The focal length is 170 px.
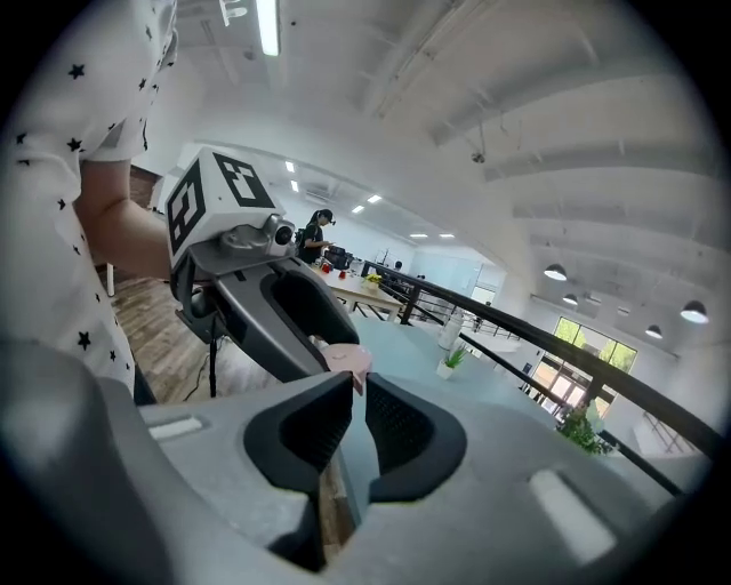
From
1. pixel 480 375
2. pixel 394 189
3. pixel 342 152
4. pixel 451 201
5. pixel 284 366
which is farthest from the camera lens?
pixel 451 201

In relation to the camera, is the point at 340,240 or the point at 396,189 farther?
the point at 340,240

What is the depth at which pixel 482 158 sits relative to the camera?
1.73 metres

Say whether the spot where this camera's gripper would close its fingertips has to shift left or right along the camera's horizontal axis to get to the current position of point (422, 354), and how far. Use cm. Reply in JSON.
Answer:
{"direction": "right", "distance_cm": 24.7}

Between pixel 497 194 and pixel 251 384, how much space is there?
5480 millimetres

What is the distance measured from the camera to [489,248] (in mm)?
3599

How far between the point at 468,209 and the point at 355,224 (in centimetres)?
348.9

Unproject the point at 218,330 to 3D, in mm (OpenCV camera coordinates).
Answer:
(-138, 40, 139)

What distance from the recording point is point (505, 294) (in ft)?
13.85

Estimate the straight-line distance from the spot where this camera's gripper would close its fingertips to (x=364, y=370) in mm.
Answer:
12

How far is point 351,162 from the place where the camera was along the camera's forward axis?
95.45 inches

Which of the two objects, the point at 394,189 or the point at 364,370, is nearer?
the point at 364,370

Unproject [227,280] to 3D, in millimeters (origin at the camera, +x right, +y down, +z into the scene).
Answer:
(-89, -6, 99)

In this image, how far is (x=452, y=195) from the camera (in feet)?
9.86

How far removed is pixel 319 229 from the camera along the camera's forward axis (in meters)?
2.26

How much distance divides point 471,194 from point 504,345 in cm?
453.8

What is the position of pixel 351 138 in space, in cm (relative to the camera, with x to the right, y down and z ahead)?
(-15.4, -245.9, 229.6)

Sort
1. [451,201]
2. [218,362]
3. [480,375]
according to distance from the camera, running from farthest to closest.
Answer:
[451,201] > [218,362] > [480,375]

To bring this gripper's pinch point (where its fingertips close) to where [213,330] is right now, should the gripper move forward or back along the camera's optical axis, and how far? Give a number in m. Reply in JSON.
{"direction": "forward", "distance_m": 0.032}

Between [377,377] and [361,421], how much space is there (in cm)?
26.6

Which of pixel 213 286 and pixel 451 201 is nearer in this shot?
pixel 213 286

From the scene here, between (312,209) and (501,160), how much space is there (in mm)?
5441

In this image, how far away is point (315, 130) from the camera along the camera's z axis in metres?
2.13

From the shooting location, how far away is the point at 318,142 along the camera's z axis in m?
2.20

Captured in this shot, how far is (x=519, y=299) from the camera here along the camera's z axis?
4325 mm

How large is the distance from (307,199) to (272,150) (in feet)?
11.52

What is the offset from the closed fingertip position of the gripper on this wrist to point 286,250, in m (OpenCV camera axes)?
(-0.065, -0.090, 0.050)
